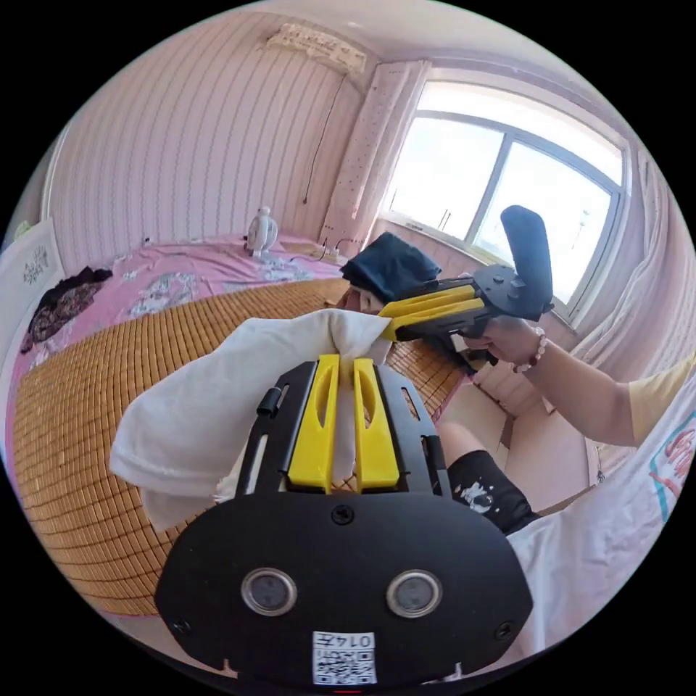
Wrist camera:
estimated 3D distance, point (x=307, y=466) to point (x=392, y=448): 3.1 cm
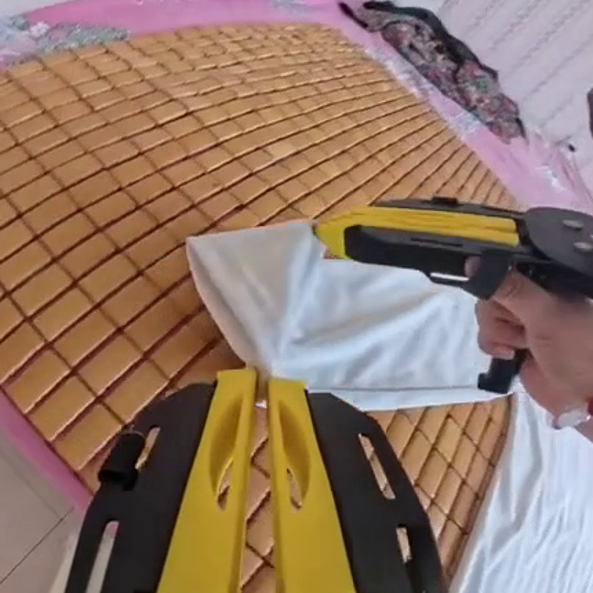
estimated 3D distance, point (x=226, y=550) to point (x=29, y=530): 78.1 cm
